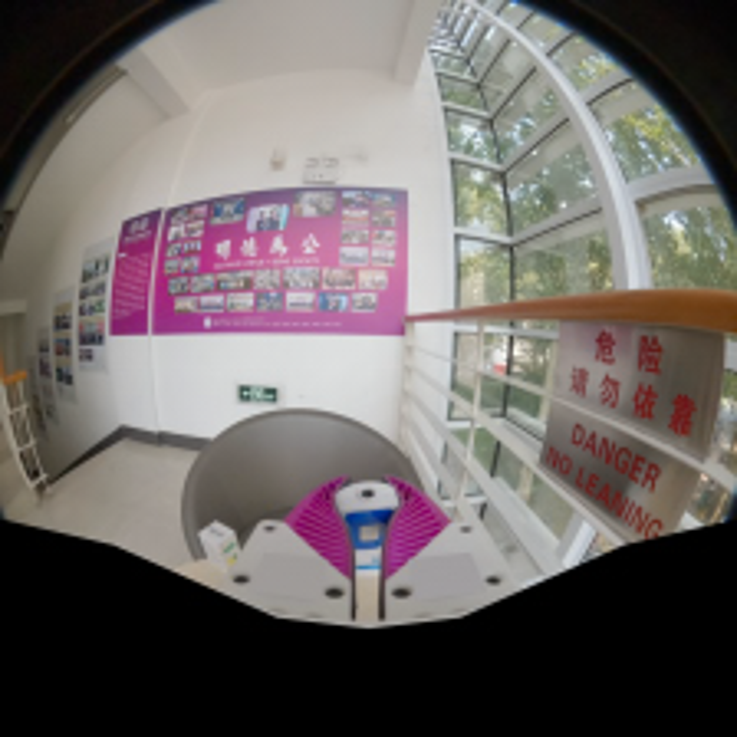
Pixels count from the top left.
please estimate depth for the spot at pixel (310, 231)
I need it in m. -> 1.96
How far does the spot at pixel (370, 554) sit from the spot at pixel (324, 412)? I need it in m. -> 0.71
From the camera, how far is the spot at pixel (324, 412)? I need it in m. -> 1.07
